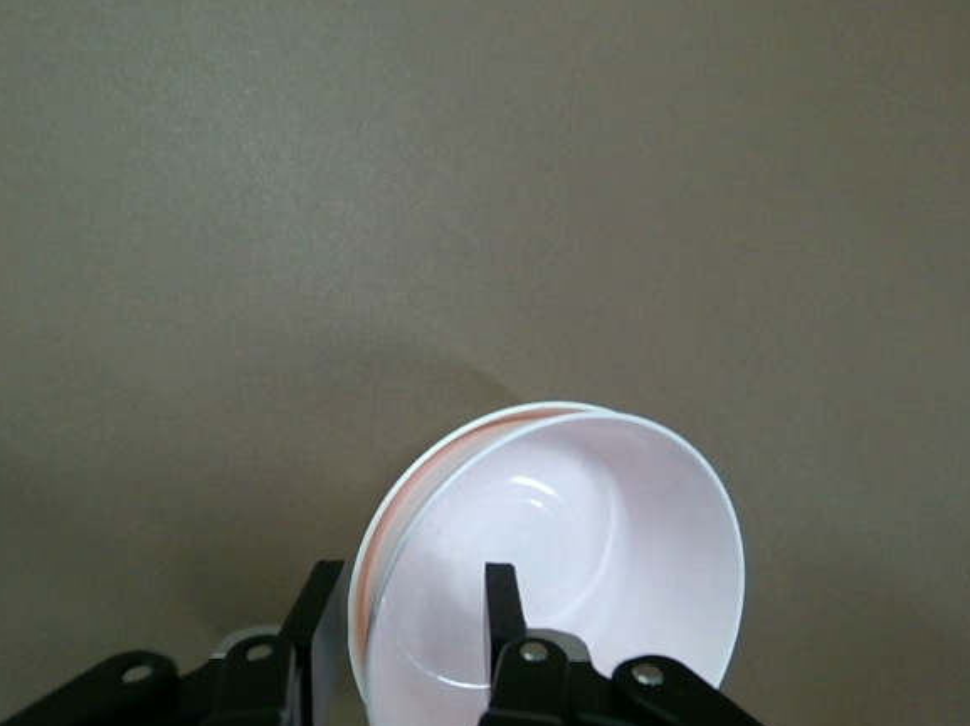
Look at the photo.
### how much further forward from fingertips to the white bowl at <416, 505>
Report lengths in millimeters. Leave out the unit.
13

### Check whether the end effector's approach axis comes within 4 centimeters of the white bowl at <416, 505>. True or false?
true

